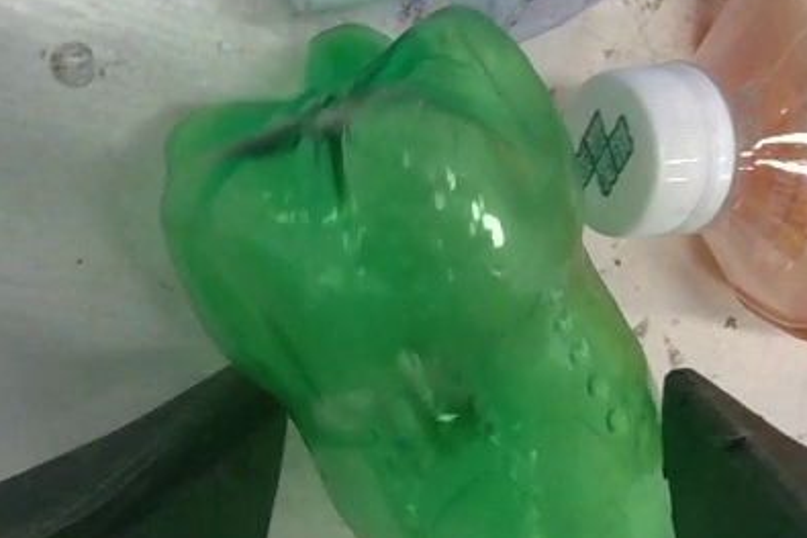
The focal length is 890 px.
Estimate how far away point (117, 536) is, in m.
0.09
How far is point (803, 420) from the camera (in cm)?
26.1
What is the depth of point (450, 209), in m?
0.11
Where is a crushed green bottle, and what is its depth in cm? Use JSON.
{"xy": [450, 375], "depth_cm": 11.8}
